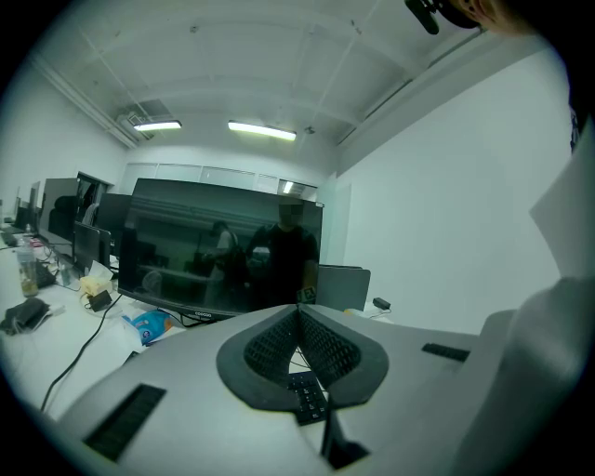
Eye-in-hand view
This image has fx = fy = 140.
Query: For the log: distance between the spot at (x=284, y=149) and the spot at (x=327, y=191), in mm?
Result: That's roughly 1799 mm.
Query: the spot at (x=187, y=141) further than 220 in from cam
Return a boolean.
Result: False
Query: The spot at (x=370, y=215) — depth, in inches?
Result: About 82.8 in from the camera.
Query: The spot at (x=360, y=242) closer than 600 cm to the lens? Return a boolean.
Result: True
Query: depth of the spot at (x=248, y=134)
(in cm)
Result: Depth: 323.4 cm.
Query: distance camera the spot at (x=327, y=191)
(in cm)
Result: Somewhere near 310.5 cm.
